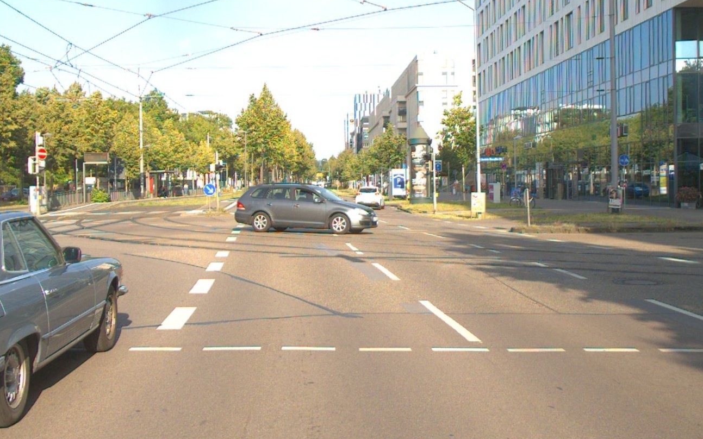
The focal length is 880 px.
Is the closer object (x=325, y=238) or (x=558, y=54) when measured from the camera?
(x=325, y=238)

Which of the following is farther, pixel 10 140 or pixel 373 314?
pixel 10 140

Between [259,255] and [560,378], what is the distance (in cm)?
1192

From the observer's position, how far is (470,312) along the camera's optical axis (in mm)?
10373

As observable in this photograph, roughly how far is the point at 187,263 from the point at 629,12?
151 feet

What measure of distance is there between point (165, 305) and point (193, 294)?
1068mm

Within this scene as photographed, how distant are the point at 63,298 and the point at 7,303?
97 cm

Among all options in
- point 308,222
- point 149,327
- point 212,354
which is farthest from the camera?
point 308,222

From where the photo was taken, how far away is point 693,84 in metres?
49.2

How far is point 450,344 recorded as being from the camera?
8.42 meters

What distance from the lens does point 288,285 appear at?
12.9 m

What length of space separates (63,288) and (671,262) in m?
13.0

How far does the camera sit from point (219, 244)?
860 inches

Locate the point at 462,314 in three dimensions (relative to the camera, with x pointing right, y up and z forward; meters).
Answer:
(1.28, -1.05, 10.18)

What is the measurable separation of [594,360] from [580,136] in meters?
60.9

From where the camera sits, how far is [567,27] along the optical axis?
70.1m

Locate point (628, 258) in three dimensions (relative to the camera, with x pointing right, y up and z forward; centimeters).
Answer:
(539, -72, 1721)

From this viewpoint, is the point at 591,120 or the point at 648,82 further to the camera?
the point at 591,120

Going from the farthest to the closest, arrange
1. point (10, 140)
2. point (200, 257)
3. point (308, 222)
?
point (10, 140)
point (308, 222)
point (200, 257)

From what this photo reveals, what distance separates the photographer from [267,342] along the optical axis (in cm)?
838

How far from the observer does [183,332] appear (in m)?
8.96

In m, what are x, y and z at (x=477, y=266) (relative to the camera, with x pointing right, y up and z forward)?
(2.29, -0.81, 16.11)

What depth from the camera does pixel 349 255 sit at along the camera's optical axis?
60.2 ft
